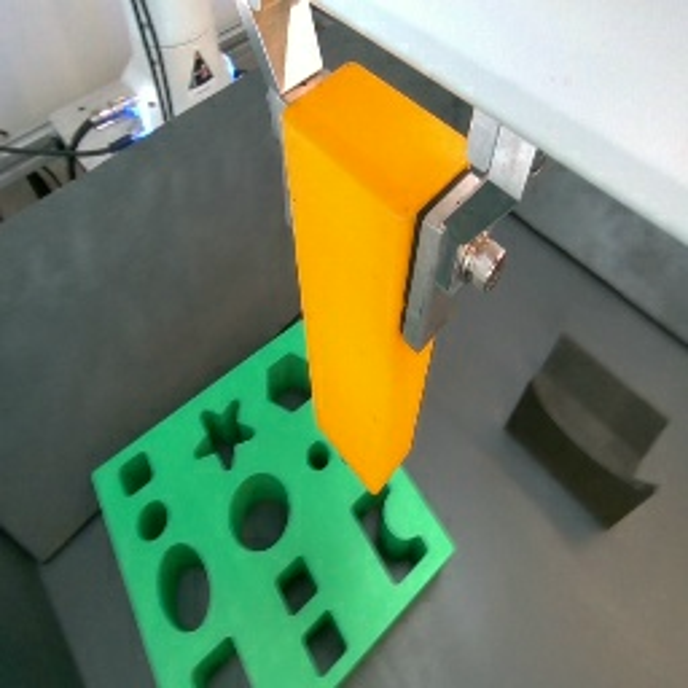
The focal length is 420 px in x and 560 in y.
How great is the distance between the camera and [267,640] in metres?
0.32

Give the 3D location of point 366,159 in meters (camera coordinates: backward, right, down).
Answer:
(-0.121, 0.009, -0.040)

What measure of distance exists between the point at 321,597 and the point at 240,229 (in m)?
0.30

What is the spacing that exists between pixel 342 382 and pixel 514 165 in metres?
0.11

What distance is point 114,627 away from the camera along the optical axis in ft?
1.19

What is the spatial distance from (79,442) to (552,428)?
1.467 feet

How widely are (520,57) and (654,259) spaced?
610 millimetres

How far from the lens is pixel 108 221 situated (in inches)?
15.58

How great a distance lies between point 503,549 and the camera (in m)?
0.40

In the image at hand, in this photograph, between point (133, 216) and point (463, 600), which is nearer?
point (463, 600)

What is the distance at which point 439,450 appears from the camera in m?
0.44

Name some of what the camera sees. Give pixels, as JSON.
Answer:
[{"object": "green board", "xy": [157, 538]}]

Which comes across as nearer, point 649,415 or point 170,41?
point 649,415

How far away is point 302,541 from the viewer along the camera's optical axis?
350mm

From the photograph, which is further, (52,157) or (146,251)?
(52,157)

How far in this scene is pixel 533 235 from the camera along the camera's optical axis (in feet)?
1.93

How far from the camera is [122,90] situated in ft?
2.41

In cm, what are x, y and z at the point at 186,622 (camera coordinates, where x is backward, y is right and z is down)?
(-36.2, -12.9, 17.9)
